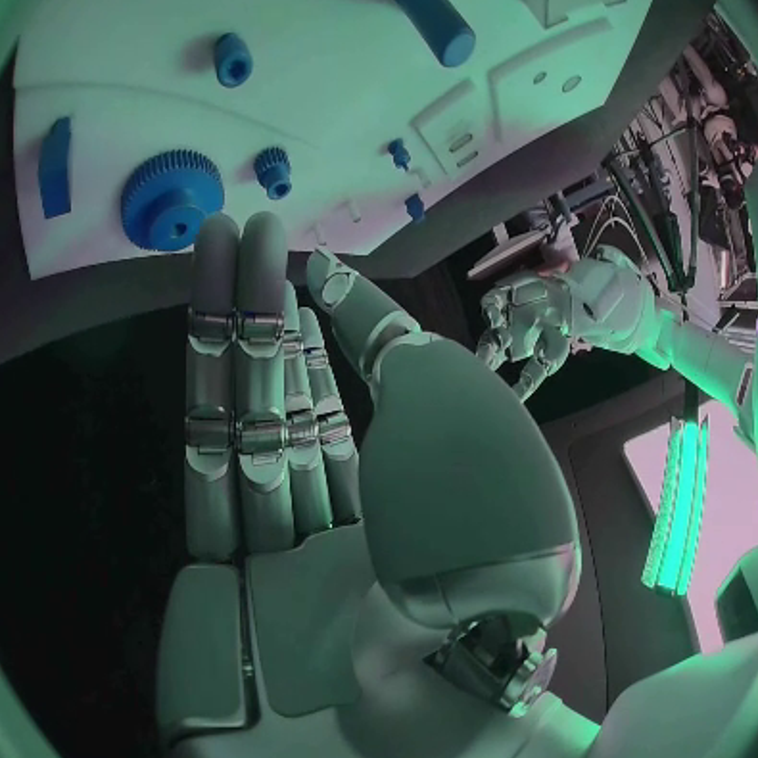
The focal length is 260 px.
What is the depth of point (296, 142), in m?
0.134
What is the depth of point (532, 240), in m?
1.345
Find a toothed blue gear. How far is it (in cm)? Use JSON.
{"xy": [273, 169], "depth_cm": 12.8}
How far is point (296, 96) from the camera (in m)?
0.102
